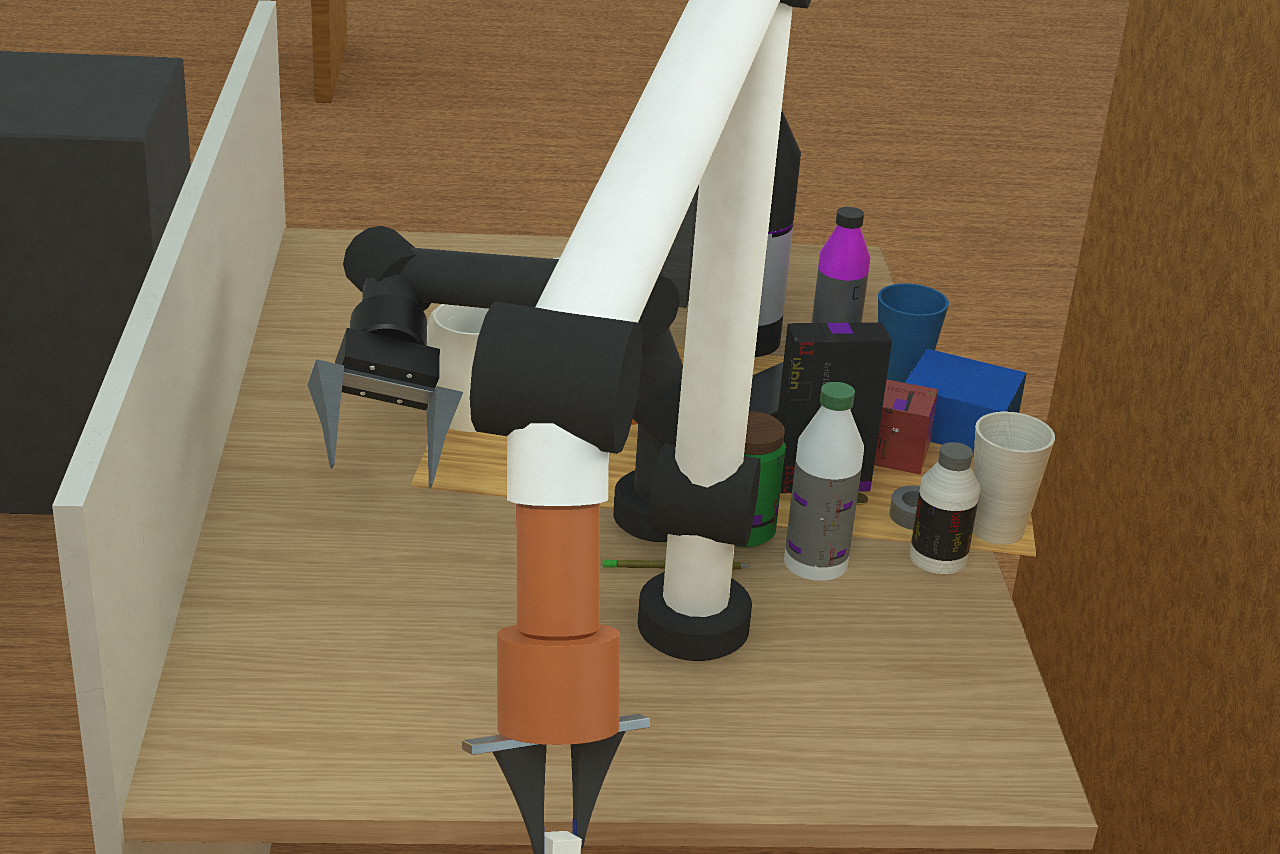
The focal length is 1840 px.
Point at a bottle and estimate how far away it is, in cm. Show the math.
Location: (842, 271)
Endpoints: (819, 263), (868, 269)
Span in the image = √((868 - 819)² + (269 - 263)²) = 49 px
True span ≈ 5.4 cm
Depth = focal length · true span / span in the image = 1840 · 5.4 / 49 = 202.8 cm
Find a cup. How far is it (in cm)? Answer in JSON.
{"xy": [910, 324], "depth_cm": 199.5}
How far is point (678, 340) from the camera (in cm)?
211.4
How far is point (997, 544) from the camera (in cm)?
178.5
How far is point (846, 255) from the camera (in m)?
2.029
